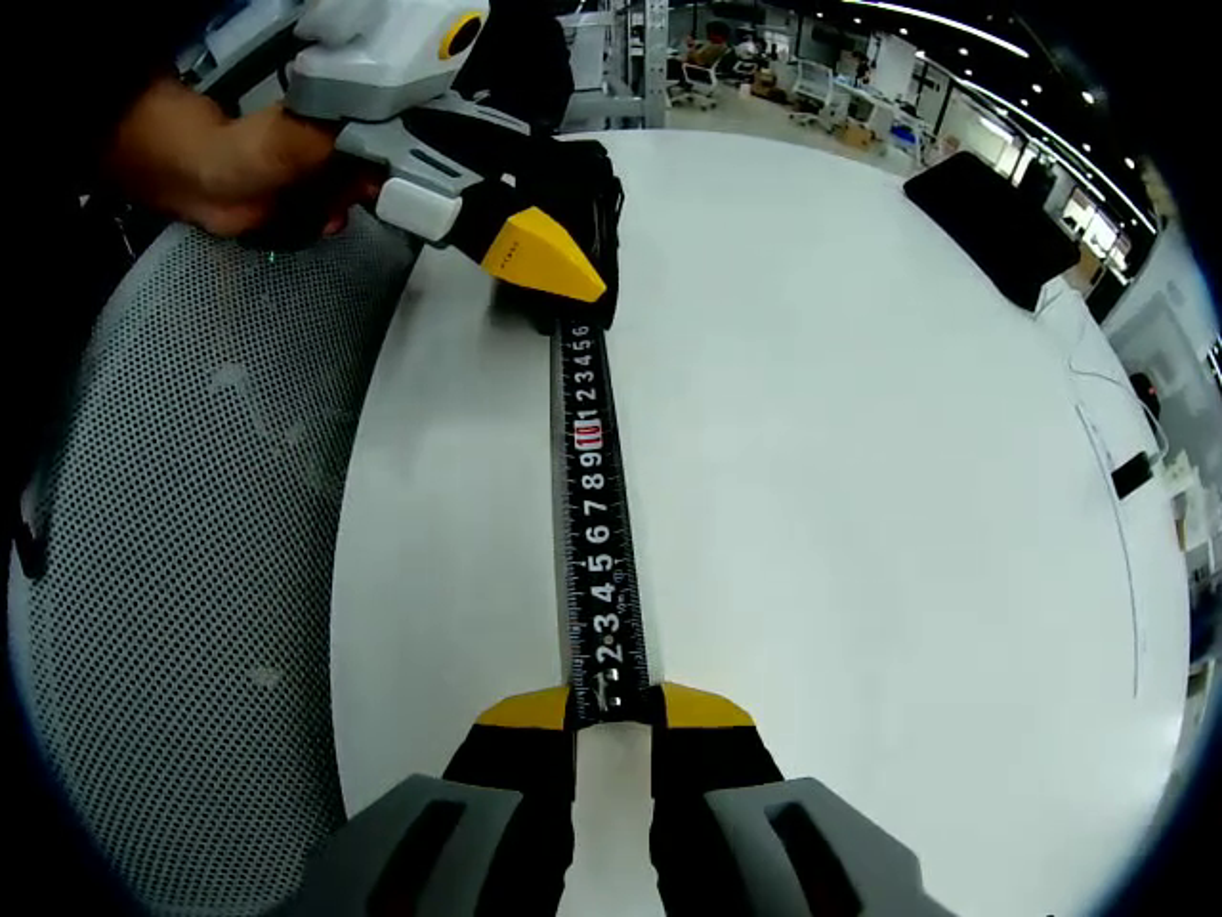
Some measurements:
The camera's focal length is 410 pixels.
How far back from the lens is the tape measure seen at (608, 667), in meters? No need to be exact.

0.11 meters

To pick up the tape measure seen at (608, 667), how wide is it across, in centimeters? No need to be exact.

2 centimeters

